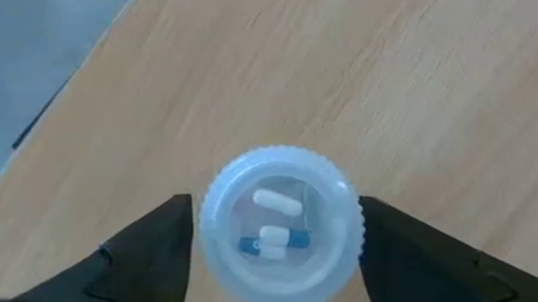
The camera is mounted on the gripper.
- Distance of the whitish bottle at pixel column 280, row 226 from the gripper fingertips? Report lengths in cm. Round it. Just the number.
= 3
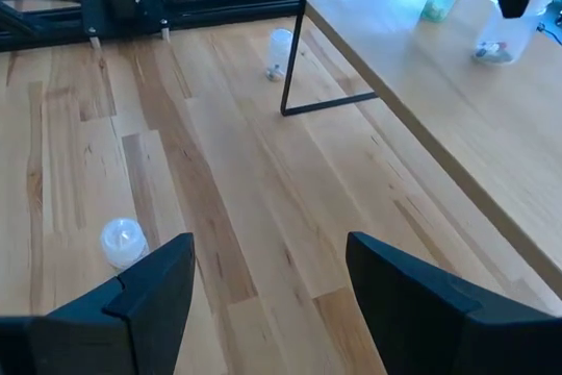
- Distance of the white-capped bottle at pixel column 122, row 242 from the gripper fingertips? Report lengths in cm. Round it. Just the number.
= 18
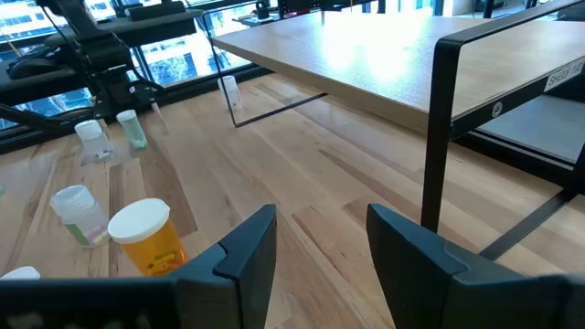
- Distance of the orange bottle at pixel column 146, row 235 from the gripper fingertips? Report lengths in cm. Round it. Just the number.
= 17
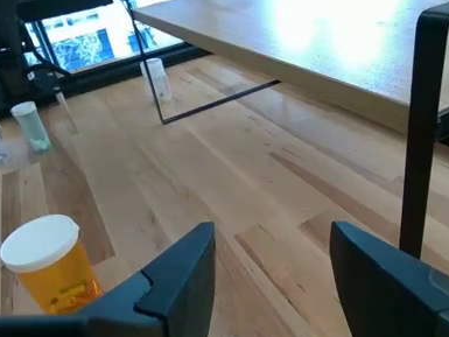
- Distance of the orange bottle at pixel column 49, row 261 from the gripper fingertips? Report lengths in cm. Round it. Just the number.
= 17
